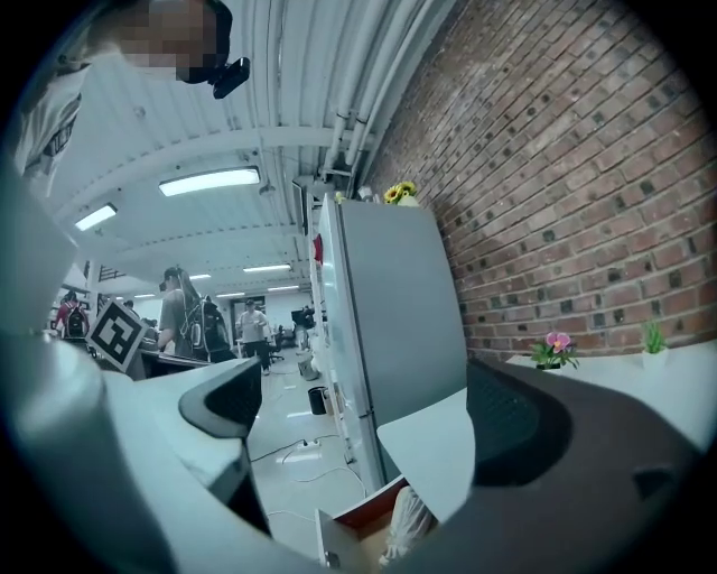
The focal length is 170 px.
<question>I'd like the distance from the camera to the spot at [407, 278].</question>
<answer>The range from the camera to the spot at [407, 278] is 67.1 centimeters.</answer>
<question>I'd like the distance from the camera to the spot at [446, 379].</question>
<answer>The range from the camera to the spot at [446, 379] is 62.3 centimeters.</answer>
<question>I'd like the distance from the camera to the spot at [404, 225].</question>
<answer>The range from the camera to the spot at [404, 225] is 73.6 centimeters.</answer>
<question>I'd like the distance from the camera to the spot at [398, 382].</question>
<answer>The range from the camera to the spot at [398, 382] is 55.8 centimeters.</answer>
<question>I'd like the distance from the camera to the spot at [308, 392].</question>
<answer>The range from the camera to the spot at [308, 392] is 173.0 centimeters.</answer>
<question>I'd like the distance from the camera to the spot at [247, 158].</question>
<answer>The range from the camera to the spot at [247, 158] is 157.7 centimeters.</answer>
